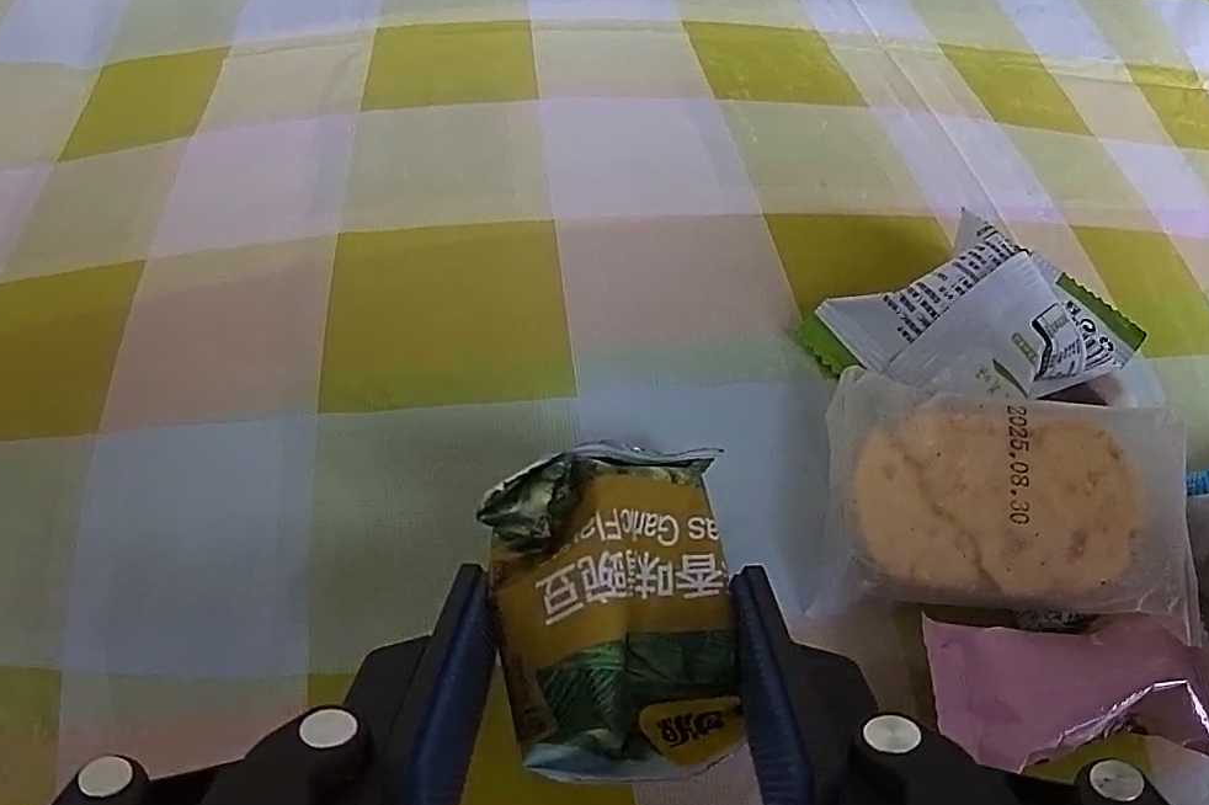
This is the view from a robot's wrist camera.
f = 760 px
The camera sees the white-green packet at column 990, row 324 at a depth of 6 inches.
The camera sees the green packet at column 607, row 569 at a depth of 4 inches.
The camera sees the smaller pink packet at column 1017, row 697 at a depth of 4 inches.
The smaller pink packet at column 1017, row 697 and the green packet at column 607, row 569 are 3 inches apart.
